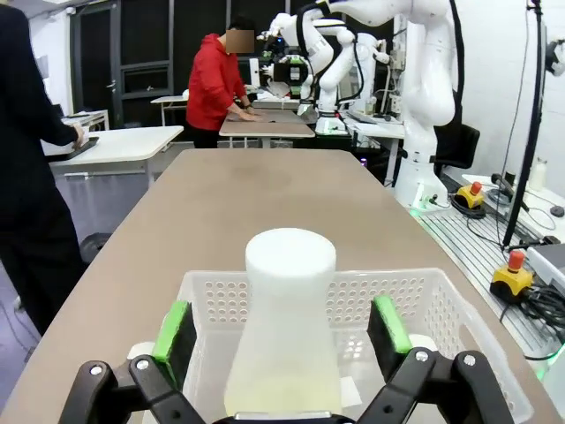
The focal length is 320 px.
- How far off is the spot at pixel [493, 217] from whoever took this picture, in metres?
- Around 0.984 m.
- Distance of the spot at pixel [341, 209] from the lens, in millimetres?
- Around 654 mm.
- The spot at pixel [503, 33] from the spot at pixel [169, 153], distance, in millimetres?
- Around 4366 mm.
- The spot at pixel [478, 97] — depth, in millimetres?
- Around 2831 mm.
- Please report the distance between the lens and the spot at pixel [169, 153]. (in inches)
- Around 165.7 in.
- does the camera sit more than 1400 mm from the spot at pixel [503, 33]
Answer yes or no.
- Yes.
